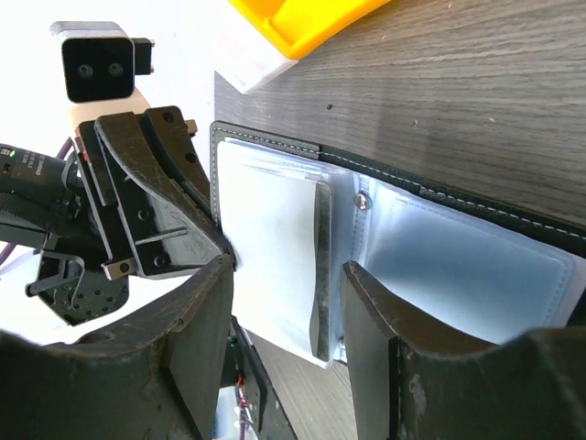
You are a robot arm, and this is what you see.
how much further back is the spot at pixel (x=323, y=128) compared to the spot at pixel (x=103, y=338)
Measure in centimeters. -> approx. 20.8 cm
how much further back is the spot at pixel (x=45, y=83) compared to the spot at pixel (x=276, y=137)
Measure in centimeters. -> approx. 44.4 cm
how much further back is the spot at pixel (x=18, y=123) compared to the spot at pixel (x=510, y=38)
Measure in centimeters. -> approx. 47.0 cm
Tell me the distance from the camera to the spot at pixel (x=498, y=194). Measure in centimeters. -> approx. 14.7 cm
